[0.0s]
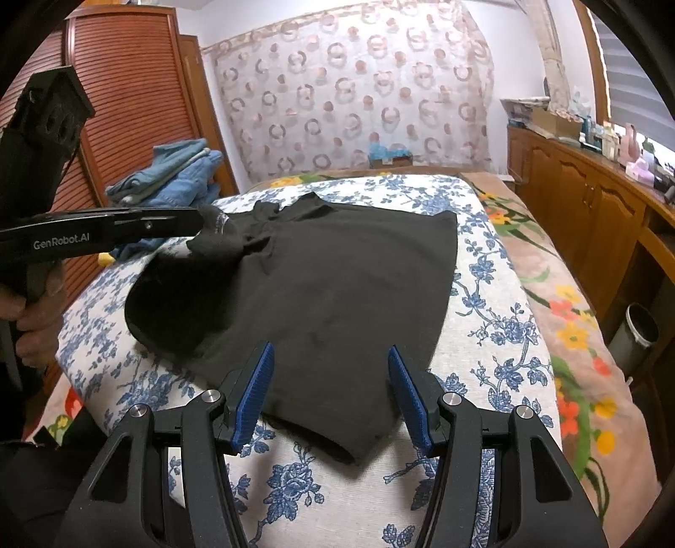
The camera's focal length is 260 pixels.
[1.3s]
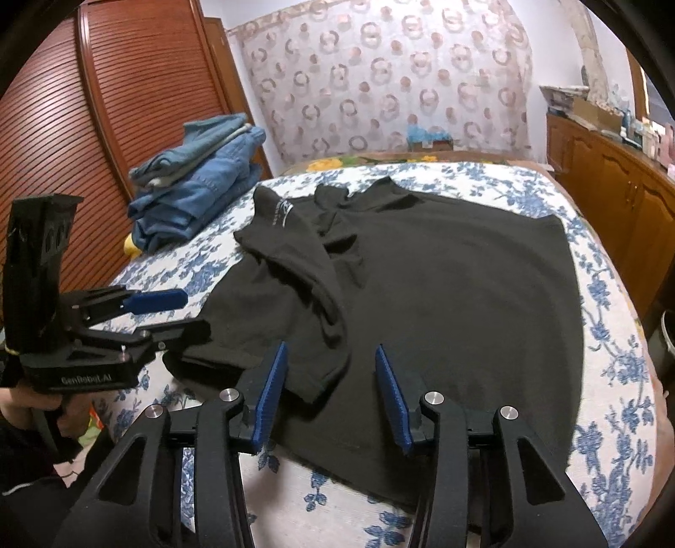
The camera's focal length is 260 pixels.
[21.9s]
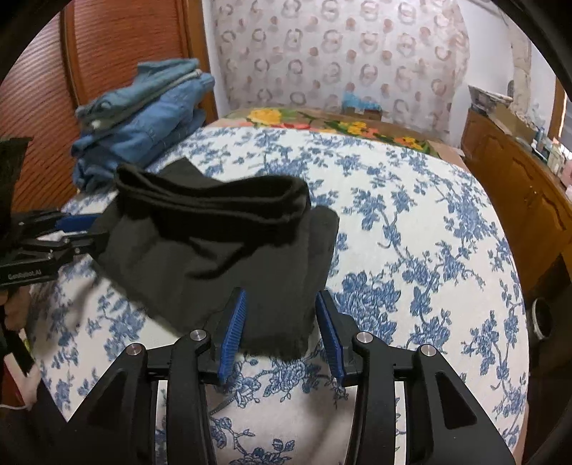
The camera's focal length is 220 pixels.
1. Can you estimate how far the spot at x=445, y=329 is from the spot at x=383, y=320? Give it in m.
roughly 0.05 m
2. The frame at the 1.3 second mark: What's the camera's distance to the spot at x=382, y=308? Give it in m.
roughly 0.16 m
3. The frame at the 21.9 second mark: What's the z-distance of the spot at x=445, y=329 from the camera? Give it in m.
roughly 0.11 m
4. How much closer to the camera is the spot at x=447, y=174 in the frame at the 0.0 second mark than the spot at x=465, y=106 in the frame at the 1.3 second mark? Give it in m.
0.22 m
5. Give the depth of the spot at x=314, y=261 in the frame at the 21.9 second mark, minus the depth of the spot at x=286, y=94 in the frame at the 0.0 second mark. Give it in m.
-1.59 m
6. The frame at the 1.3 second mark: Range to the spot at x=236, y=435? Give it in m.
roughly 0.06 m
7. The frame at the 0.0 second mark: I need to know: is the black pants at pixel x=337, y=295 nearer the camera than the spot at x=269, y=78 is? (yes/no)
yes
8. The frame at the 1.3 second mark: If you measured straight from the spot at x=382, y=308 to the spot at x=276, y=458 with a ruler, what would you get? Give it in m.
roughly 0.11 m
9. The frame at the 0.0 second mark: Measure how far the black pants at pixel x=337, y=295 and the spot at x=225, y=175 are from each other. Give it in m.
roughly 2.35 m
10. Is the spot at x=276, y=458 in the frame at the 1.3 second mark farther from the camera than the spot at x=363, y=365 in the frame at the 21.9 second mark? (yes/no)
yes
